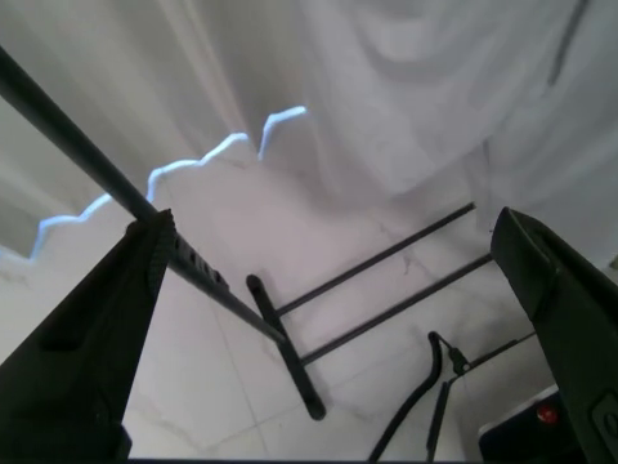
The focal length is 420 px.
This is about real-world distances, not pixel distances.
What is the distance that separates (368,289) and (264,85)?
65.2 cm

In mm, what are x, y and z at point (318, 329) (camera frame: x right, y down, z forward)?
(25, 251, 1079)

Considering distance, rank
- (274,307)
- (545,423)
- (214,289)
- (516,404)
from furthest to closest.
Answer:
(274,307), (516,404), (545,423), (214,289)

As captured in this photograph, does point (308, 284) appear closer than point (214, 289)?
No

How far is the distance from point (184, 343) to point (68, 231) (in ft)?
1.797

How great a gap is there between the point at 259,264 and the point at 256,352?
23.8 cm

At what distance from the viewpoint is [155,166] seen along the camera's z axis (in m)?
1.310

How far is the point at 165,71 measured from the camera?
102.8 cm

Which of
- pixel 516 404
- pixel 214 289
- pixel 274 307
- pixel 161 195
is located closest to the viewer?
pixel 214 289

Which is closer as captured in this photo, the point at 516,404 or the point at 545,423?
the point at 545,423

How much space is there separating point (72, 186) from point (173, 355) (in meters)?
0.580

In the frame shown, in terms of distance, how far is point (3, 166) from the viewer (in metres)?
1.052

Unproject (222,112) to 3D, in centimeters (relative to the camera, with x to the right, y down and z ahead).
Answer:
(-25.5, -35.0, 122.6)

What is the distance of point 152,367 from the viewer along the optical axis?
109.4cm

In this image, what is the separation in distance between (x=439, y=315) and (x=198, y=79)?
2.853 ft

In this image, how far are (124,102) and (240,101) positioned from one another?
11.80 inches

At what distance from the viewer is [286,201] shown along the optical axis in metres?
1.237

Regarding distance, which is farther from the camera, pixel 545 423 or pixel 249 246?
pixel 249 246

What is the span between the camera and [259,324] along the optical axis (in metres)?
0.817

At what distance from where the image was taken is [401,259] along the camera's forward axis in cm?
112.4

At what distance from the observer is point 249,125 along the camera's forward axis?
1.239 m

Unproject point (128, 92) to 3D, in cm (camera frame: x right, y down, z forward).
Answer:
(-44.9, -34.7, 102.8)

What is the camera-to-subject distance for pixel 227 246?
3.951 feet
